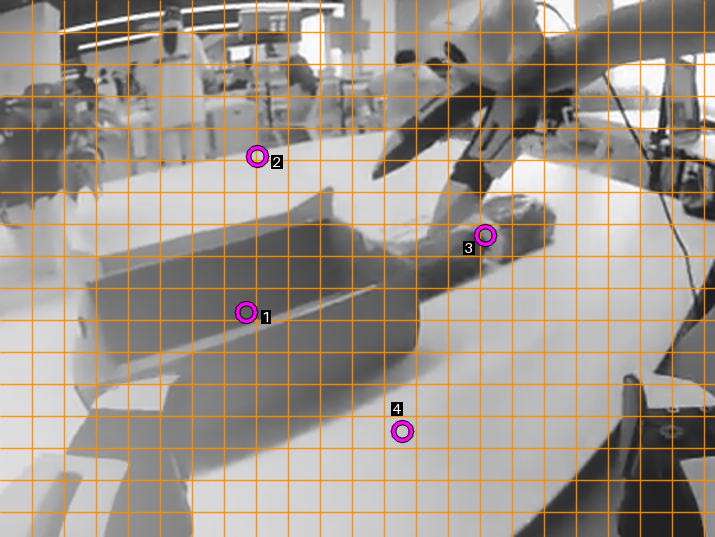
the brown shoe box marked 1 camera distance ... 415mm
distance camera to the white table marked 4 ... 284mm
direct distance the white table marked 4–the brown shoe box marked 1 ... 217mm
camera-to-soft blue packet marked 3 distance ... 486mm
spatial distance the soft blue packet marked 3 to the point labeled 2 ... 838mm
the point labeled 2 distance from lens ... 1114mm
